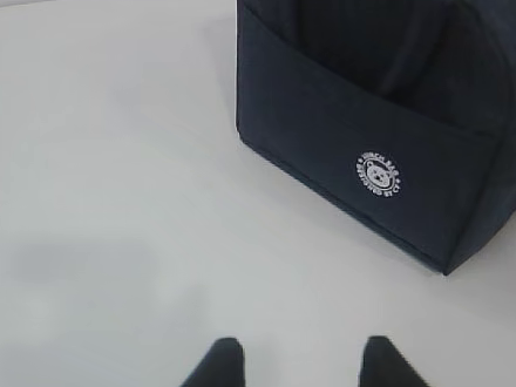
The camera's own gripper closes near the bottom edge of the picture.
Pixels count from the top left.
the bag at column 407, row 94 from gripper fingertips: 0.24m
